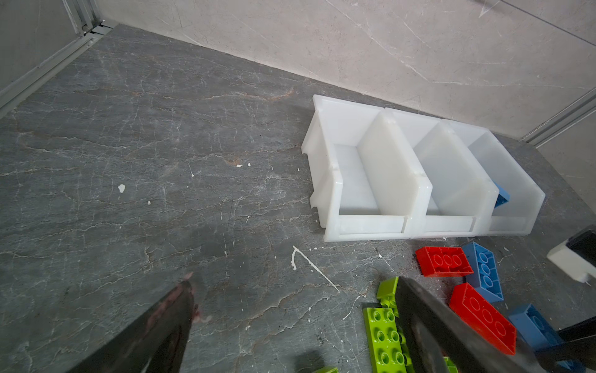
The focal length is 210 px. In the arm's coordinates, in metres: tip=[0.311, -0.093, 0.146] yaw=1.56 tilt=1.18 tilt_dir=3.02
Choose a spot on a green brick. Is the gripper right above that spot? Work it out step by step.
Green brick: pixel (388, 360)
Spot straight below the gripper: (258, 333)
Error right in the image ≈ 0.123 m
Error up in the image ≈ -0.020 m
Image right, in the arm's axes = (cos(yaw), sin(yaw)) = (cos(1.56), sin(1.56)) = (0.011, 1.000)
Image up, in the arm's axes = (-sin(yaw), cos(yaw)) = (-1.000, 0.011)
Move = error right · image right + error up · image up = 0.123 · (0.011, 1.000) + (-0.020) · (-1.000, 0.011) = (0.021, 0.123) m
New position = tip + move = (0.311, -0.093) + (0.021, 0.123) = (0.332, 0.030) m
Length of the move = √(0.021² + 0.123²) = 0.125 m
Lined up (within 0.02 m)? 0.125 ≥ 0.02, so no
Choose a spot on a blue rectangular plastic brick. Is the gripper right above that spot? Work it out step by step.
Blue rectangular plastic brick: pixel (483, 280)
Spot straight below the gripper: (258, 333)
Error right in the image ≈ 0.285 m
Error up in the image ≈ 0.055 m
Image right, in the arm's axes = (cos(yaw), sin(yaw)) = (cos(1.56), sin(1.56)) = (0.011, 1.000)
Image up, in the arm's axes = (-sin(yaw), cos(yaw)) = (-1.000, 0.011)
Move = error right · image right + error up · image up = 0.285 · (0.011, 1.000) + 0.055 · (-1.000, 0.011) = (-0.052, 0.286) m
New position = tip + move = (0.311, -0.093) + (-0.052, 0.286) = (0.259, 0.193) m
Length of the move = √((-0.052)² + 0.286²) = 0.291 m
Lined up (within 0.02 m)? 0.291 ≥ 0.02, so no
